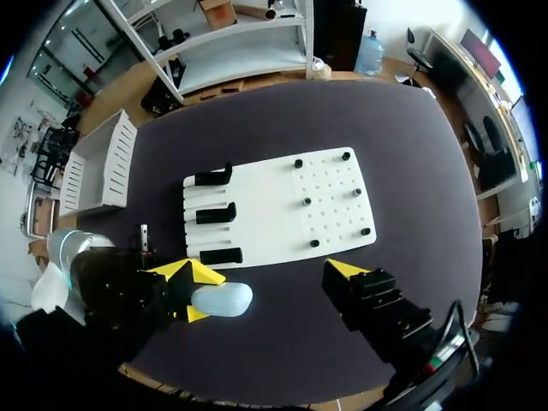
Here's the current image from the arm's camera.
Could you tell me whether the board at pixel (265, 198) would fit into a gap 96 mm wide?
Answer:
No.
